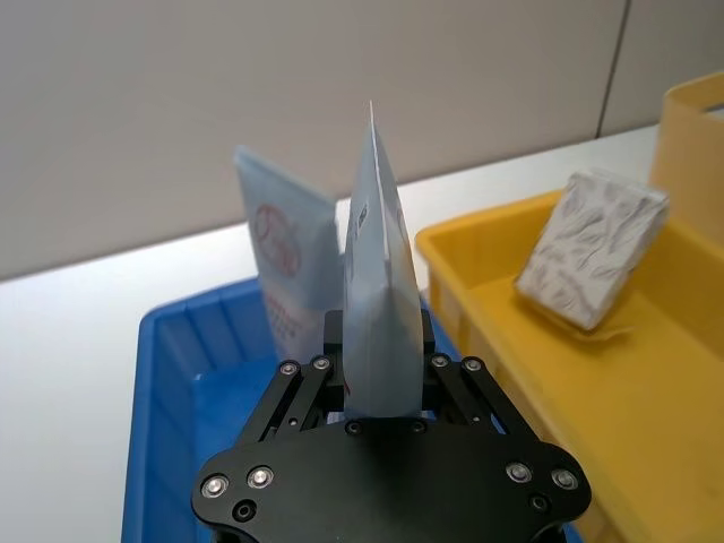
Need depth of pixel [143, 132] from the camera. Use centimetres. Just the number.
40.2
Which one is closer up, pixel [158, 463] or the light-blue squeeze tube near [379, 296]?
light-blue squeeze tube near [379, 296]
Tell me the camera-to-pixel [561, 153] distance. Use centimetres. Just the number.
59.4
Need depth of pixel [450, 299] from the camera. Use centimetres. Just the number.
30.4
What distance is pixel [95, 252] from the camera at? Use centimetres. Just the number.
45.1
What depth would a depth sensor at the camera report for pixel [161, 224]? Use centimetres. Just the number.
45.7
